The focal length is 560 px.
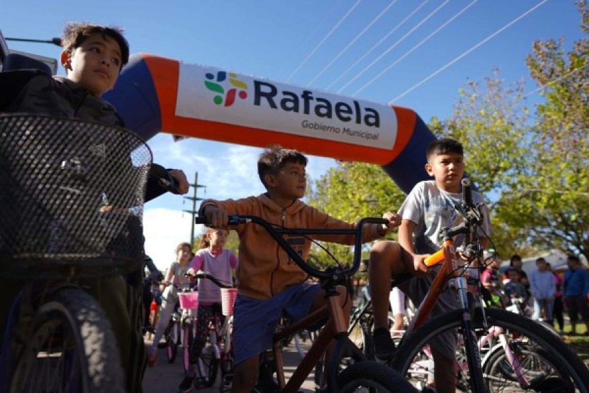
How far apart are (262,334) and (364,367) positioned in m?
0.96

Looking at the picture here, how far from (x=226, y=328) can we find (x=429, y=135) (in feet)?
15.7

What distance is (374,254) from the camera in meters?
3.45

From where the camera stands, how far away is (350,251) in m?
32.5

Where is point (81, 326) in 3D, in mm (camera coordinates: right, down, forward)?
(-607, 372, 1609)

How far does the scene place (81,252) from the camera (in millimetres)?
1730

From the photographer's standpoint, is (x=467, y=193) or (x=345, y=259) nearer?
(x=467, y=193)

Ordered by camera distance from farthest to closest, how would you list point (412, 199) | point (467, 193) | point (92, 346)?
point (412, 199) > point (467, 193) > point (92, 346)

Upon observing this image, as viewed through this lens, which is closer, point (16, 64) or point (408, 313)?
point (16, 64)

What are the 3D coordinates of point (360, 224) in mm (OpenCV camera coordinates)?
(324, 138, 2764)

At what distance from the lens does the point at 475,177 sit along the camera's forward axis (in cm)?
2209

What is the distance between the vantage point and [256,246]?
3.25 m

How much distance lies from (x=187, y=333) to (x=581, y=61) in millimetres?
12024

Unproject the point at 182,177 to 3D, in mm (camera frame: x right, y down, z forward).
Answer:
(-518, -89, 2594)

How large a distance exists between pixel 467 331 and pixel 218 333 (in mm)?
4248

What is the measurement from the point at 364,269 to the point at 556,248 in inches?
1167

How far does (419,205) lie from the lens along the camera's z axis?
3.71 metres

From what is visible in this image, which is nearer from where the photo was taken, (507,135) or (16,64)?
(16,64)

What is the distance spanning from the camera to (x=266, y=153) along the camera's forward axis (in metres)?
3.52

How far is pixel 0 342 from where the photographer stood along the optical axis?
75.0 inches

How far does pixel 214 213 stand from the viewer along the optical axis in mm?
2666

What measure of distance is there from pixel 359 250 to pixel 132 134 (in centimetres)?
126

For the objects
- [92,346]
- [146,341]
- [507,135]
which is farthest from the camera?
[507,135]
